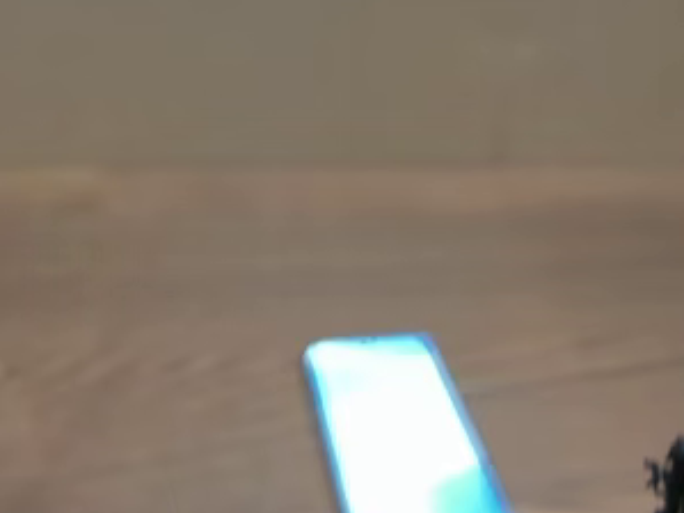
Operator: What's farther from the viewpoint: the spot at (179,74) or the spot at (149,431)?
Robot: the spot at (179,74)
Operator: What's the straight distance from the spot at (291,140) over to the spot at (385,266)?
Robot: about 178 mm
Operator: The spot at (193,395) — depth?
Robot: about 416 mm
Operator: Which is further into the scene, the spot at (291,140) or the spot at (385,266)?
Robot: the spot at (291,140)
Operator: Looking at this photo, what's the depth of the spot at (609,1)?
Robot: about 643 mm
Operator: What's the depth to the spot at (179,452)?
Robot: about 382 mm
Operator: So how far is the spot at (193,395) from the spot at (609,1)?
Robot: about 490 mm
